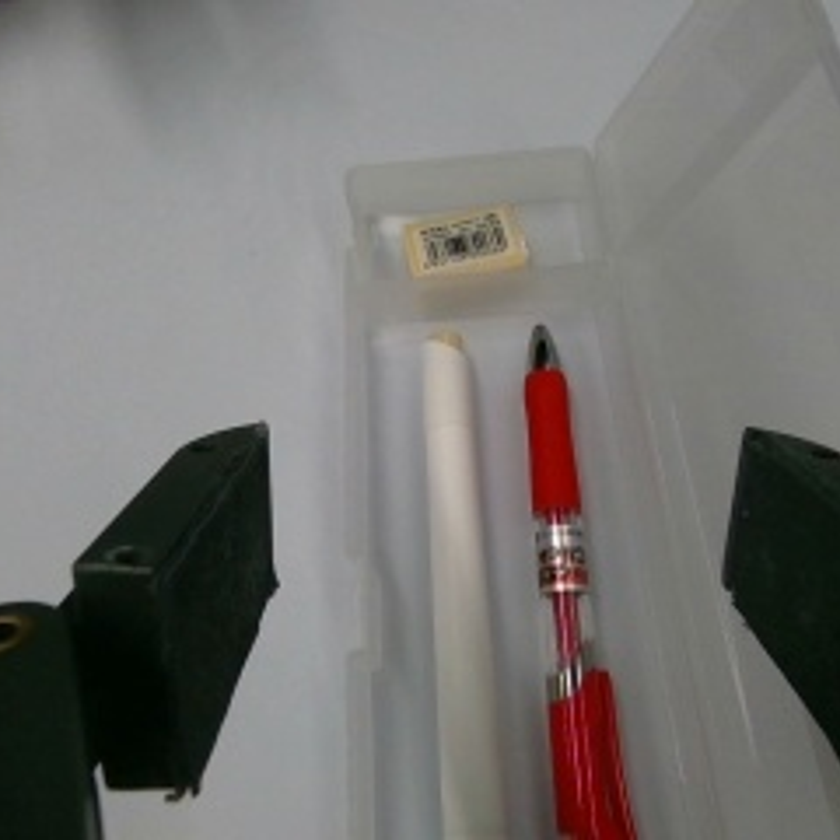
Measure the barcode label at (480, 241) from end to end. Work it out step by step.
Actual size ~ 3.3 cm
Endpoints: (406, 254), (523, 235)
Apparent size = sqrt((523 - 406)**2 + (254 - 235)**2) = 119 px
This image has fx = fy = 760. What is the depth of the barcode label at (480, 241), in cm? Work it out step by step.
Distance = focal length * actual size / apparent size = 760 * 3.3 / 119 = 21.1 cm
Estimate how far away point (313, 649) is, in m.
0.182
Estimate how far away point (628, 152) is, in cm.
20.2
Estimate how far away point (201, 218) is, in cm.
24.4
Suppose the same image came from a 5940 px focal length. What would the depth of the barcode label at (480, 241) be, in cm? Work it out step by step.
Distance = focal length * actual size / apparent size = 5940 * 3.3 / 119 = 164.7 cm
